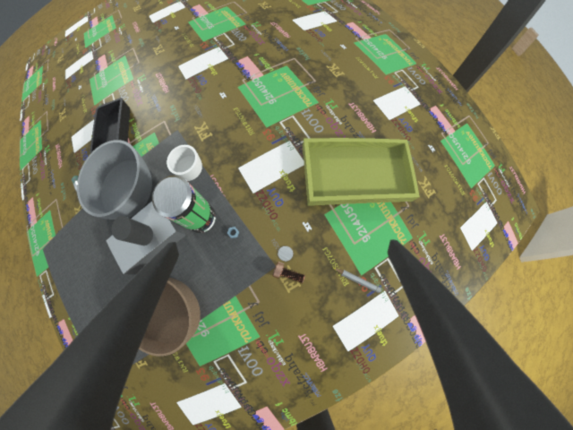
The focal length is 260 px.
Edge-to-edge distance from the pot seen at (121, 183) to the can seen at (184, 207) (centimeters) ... 7.3
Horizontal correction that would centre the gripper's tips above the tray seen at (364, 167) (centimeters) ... 21.3
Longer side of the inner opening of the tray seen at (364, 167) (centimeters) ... 18.1
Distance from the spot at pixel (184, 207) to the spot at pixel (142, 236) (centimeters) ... 10.6
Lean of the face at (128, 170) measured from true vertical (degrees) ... 90
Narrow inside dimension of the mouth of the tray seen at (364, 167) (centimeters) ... 9.6
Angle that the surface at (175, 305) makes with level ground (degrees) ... 0
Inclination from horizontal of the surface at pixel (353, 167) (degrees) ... 0
